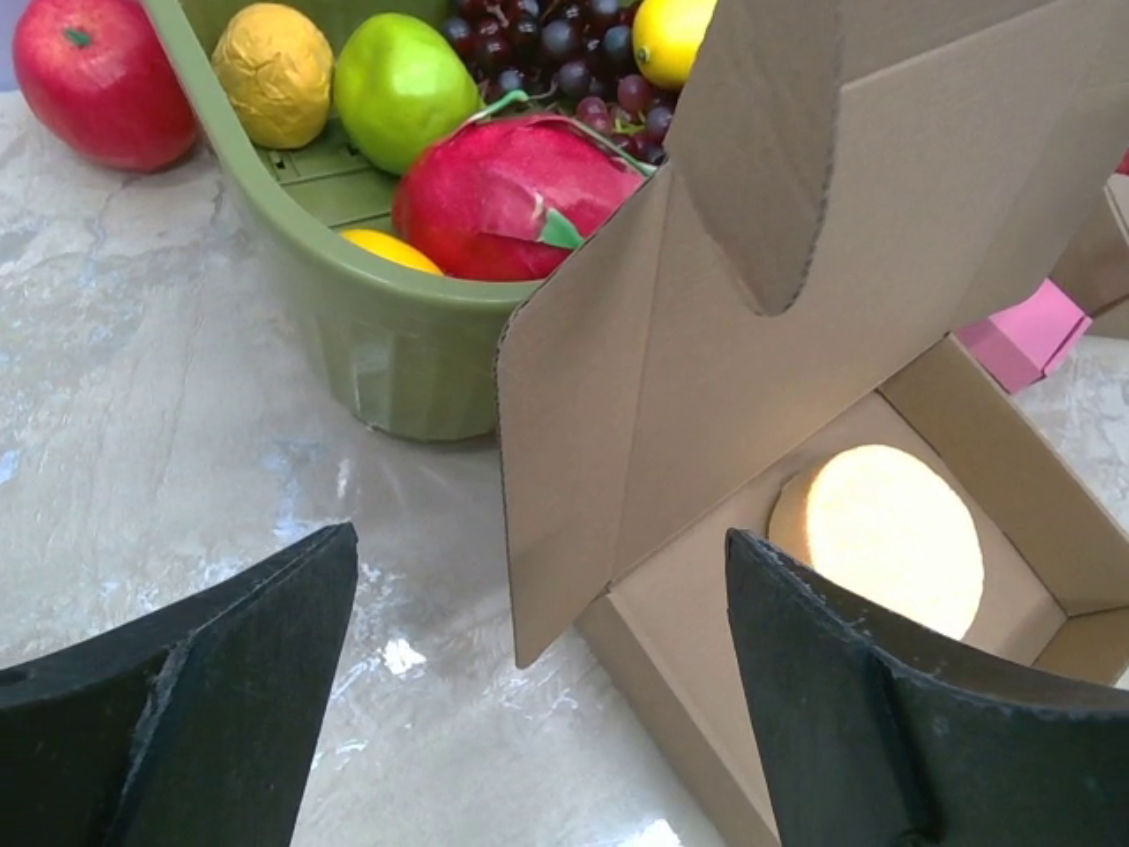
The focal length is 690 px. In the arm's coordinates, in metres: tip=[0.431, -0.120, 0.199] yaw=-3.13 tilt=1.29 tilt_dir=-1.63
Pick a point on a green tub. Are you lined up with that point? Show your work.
Green tub: pixel (401, 339)
Going straight down, the gripper lands at: (504, 589)
Offset right in the picture ~ -0.036 m
Offset up in the picture ~ 0.080 m
Picture right, in the arm's axes = (cos(yaw), sin(yaw)) = (cos(-3.13), sin(-3.13)) = (-1.000, -0.012)
Picture up, in the arm's axes = (-sin(yaw), cos(yaw)) = (0.012, -1.000)
Move = offset right * picture right + offset up * picture up = -0.036 * (-1.000, -0.012) + 0.080 * (0.012, -1.000) = (0.037, -0.080) m
Target = tip + move = (0.431, -0.120) + (0.037, -0.080) = (0.468, -0.200) m
Length of the move = sqrt(0.037**2 + (-0.080)**2) = 0.088 m
Lined up (within 0.02 m)? 0.088 >= 0.02, so no
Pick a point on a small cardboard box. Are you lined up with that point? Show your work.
Small cardboard box: pixel (884, 172)
Going straight down, the gripper lands at: (504, 589)
Offset right in the picture ~ 0.102 m
Offset up in the picture ~ 0.119 m
Picture right, in the arm's axes = (cos(yaw), sin(yaw)) = (cos(-3.13), sin(-3.13)) = (-1.000, -0.012)
Picture up, in the arm's axes = (-sin(yaw), cos(yaw)) = (0.012, -1.000)
Move = offset right * picture right + offset up * picture up = 0.102 * (-1.000, -0.012) + 0.119 * (0.012, -1.000) = (-0.101, -0.120) m
Target = tip + move = (0.431, -0.120) + (-0.101, -0.120) = (0.330, -0.240) m
Length of the move = sqrt((-0.101)**2 + (-0.120)**2) = 0.157 m
Lined up (within 0.02 m)? 0.157 >= 0.02, so no
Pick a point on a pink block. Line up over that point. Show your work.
Pink block: pixel (1025, 339)
Going straight down, the gripper lands at: (504, 589)
Offset right in the picture ~ 0.359 m
Offset up in the picture ~ 0.207 m
Picture right, in the arm's axes = (cos(yaw), sin(yaw)) = (cos(-3.13), sin(-3.13)) = (-1.000, -0.012)
Picture up, in the arm's axes = (-sin(yaw), cos(yaw)) = (0.012, -1.000)
Move = offset right * picture right + offset up * picture up = 0.359 * (-1.000, -0.012) + 0.207 * (0.012, -1.000) = (-0.357, -0.211) m
Target = tip + move = (0.431, -0.120) + (-0.357, -0.211) = (0.074, -0.331) m
Length of the move = sqrt((-0.357)**2 + (-0.211)**2) = 0.415 m
Lined up before the move (within 0.02 m)? 0.415 >= 0.02, so no
